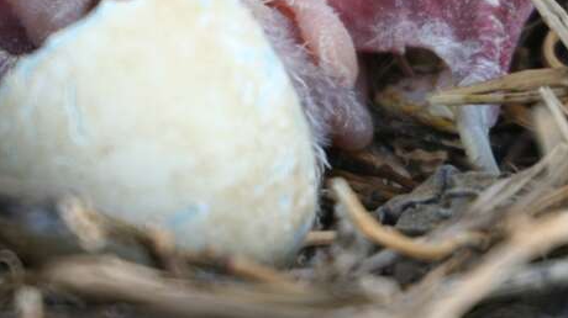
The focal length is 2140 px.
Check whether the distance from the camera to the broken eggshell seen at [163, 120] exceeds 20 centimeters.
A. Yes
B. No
A.
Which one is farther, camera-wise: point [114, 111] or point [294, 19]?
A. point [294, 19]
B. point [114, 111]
A.
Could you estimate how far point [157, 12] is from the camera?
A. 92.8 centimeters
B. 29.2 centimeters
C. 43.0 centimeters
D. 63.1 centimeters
B.
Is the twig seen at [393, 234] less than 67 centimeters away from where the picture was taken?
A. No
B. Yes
B.
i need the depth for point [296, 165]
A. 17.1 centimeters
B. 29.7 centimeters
B.
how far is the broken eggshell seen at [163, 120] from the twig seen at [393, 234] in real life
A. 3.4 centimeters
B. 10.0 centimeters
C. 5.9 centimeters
A.
